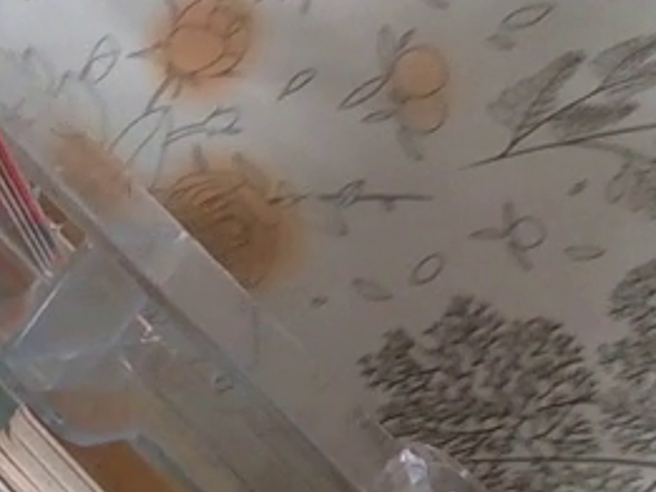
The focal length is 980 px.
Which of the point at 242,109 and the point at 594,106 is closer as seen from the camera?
the point at 594,106

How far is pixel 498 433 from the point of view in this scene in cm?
19.2

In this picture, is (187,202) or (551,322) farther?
(187,202)

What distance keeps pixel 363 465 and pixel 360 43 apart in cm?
8.3

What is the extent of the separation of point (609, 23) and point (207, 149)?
0.082 meters

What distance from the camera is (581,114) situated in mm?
182

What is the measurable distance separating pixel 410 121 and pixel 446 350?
0.045 metres

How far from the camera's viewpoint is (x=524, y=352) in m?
0.189

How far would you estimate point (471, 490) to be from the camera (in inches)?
7.64

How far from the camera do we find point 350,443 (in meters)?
0.195

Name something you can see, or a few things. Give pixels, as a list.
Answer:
- tray (242,415)

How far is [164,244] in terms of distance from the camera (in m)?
0.203

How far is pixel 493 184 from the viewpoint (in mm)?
188

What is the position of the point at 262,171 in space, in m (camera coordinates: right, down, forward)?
(-0.013, -0.015, 0.201)

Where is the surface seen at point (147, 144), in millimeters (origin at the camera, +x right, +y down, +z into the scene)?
(-38, -21, 208)

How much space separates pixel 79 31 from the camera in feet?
0.691

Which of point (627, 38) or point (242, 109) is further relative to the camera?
point (242, 109)

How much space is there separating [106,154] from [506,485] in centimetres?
10.8
